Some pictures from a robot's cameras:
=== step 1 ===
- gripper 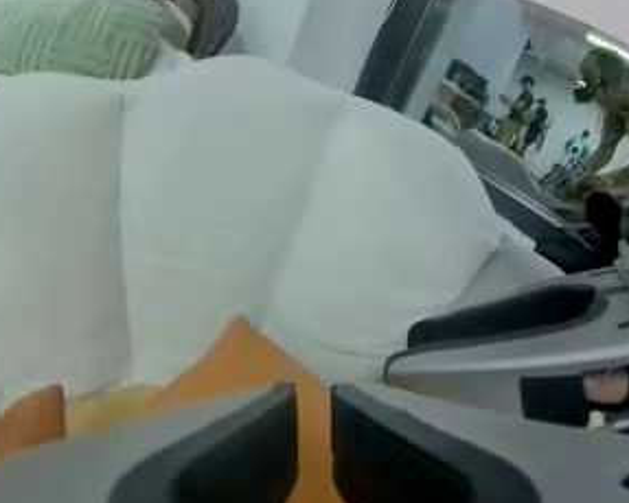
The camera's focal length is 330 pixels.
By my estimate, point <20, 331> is 0.247 m from the camera.
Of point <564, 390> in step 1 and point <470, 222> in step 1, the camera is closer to point <564, 390> in step 1.
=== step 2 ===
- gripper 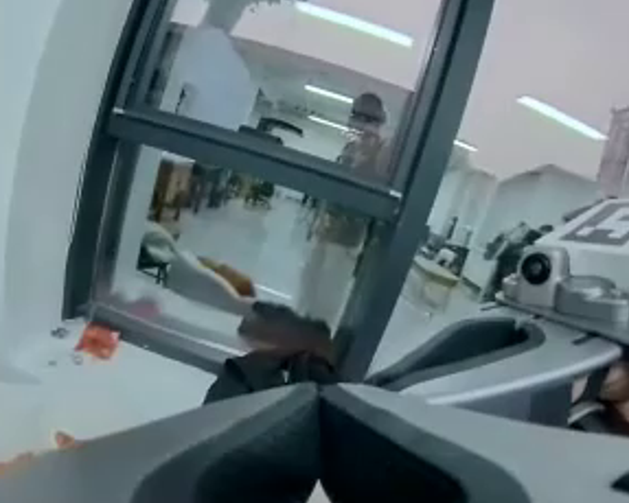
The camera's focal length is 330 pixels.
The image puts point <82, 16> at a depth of 0.566 m.
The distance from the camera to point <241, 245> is 1.091 m.
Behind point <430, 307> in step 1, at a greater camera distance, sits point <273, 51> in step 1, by 0.251 m.
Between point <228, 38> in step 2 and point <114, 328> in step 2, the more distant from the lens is point <114, 328> in step 2.
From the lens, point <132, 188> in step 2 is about 1.070 m away.
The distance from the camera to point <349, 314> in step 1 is 0.340 m.
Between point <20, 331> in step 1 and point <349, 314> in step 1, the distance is 0.323 m.
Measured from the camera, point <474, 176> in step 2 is 0.895 m away.
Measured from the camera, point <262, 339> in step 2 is 1.177 m away.
